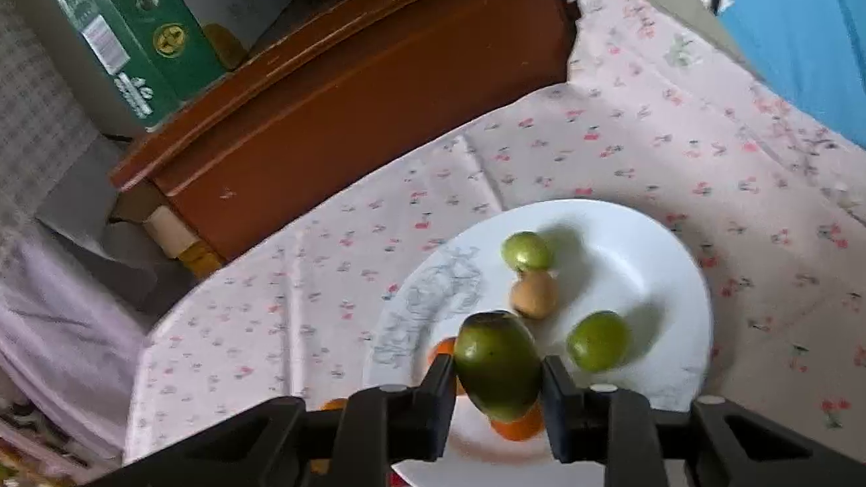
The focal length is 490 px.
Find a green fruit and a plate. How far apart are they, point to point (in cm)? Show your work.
Green fruit: pixel (499, 371), depth ≈ 13.5 cm
Plate: pixel (668, 262), depth ≈ 26.7 cm
Gap across the image ≈ 10.0 cm
Depth gap = 26.7 - 13.5 = 13.2 cm
Distance = sqrt(gap across the image^2 + depth gap^2) = sqrt(10.0^2 + 13.2^2) = 16.6 cm
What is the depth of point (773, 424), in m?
0.07
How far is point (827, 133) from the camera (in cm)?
18.8
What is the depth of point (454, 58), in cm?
41.8
